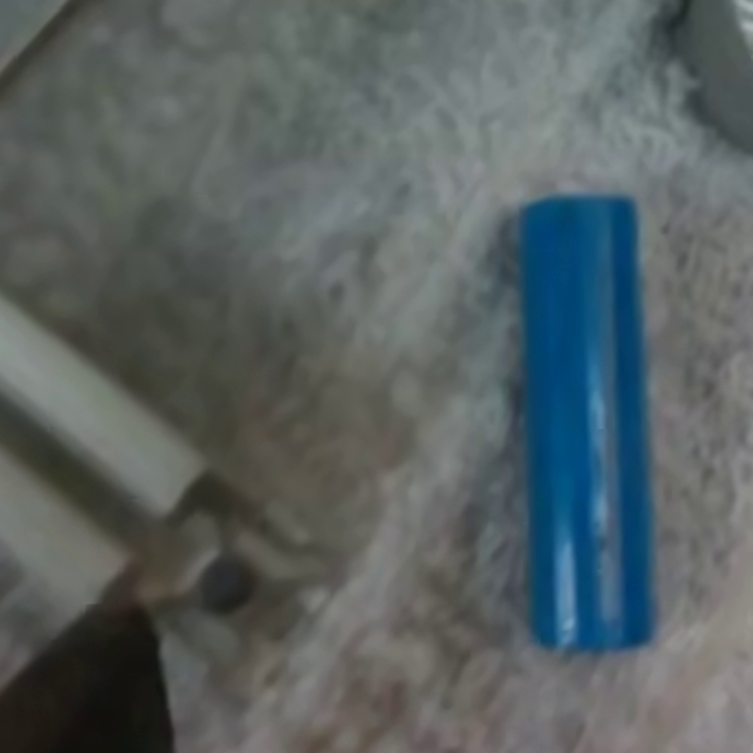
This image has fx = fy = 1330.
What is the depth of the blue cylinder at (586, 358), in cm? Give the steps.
Actual size: about 6.5 cm
Edge pixels: (582, 197), (594, 650)
Apparent size = sqrt((594 - 582)^2 + (650 - 197)^2) = 453 px
Distance = focal length * actual size / apparent size = 1330 * 6.5 / 453 = 19.1 cm
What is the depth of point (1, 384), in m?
0.18
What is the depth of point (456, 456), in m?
0.20
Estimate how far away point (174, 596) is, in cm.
18.4
